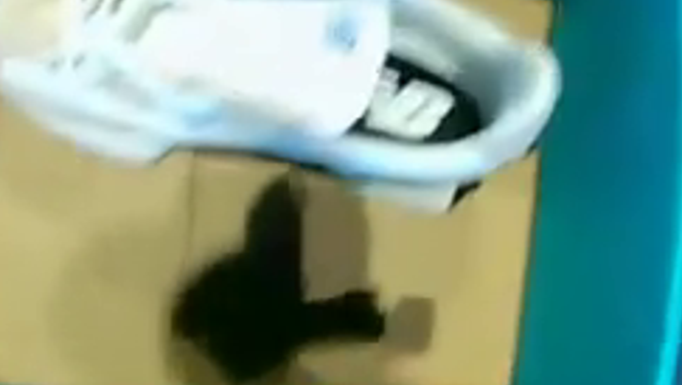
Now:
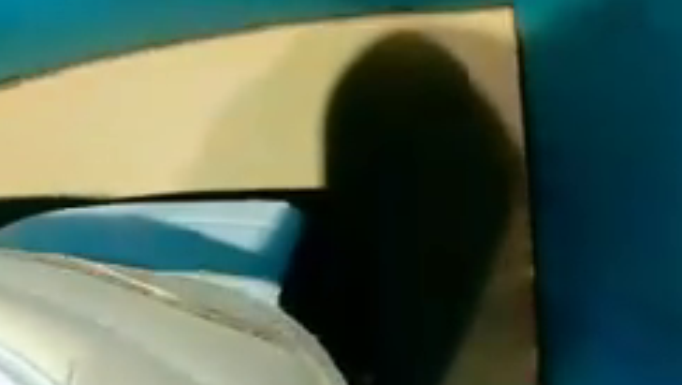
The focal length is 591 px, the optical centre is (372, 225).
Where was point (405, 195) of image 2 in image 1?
hidden
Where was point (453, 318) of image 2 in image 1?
hidden
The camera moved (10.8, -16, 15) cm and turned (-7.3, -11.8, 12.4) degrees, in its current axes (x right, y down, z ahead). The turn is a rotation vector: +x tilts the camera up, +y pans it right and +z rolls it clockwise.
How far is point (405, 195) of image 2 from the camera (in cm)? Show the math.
In image 1: hidden, so can't triangulate
Depth by eye ≈ 17.6 cm
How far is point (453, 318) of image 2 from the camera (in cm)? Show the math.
In image 1: hidden, so can't triangulate
Depth by eye ≈ 18.1 cm
